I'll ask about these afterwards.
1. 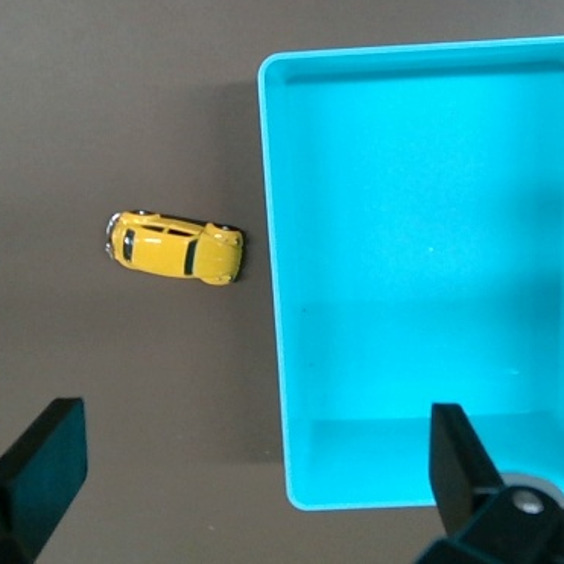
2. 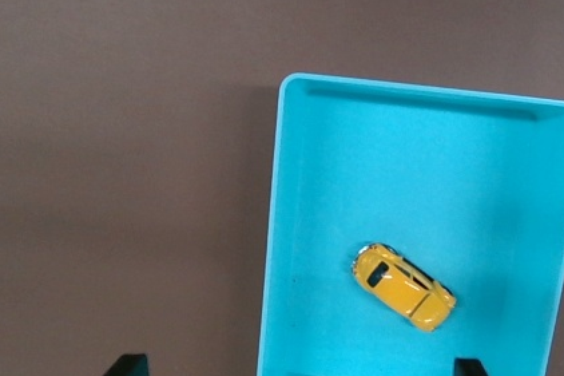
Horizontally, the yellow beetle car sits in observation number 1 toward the left.
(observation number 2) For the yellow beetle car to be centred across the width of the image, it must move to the left.
